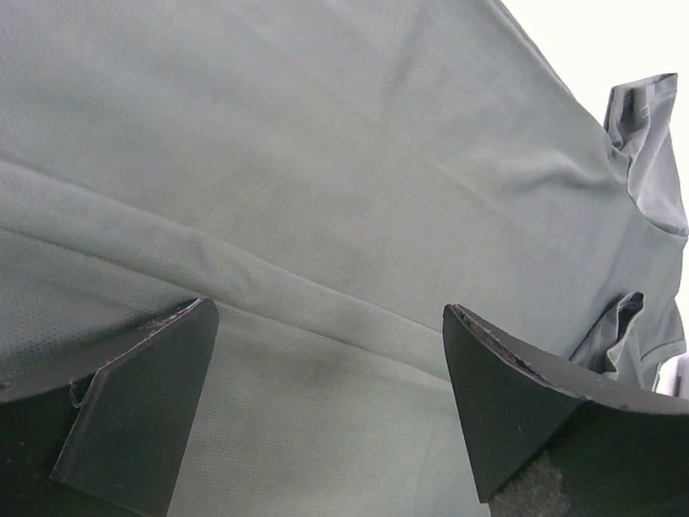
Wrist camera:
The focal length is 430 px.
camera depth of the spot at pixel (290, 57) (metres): 0.175
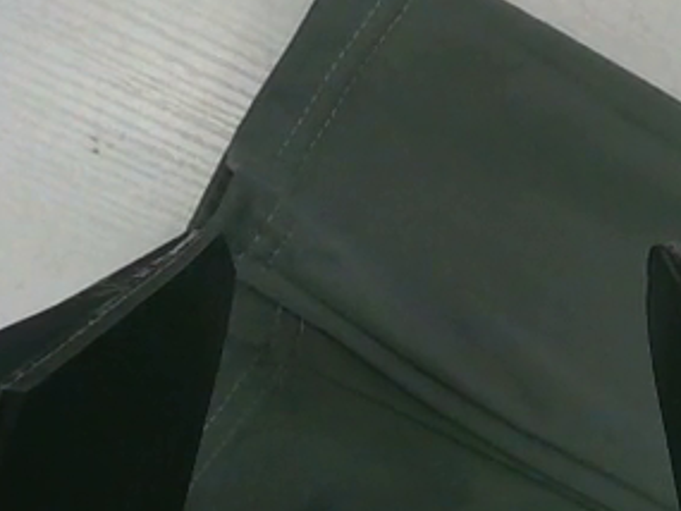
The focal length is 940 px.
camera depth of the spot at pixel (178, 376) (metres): 0.135
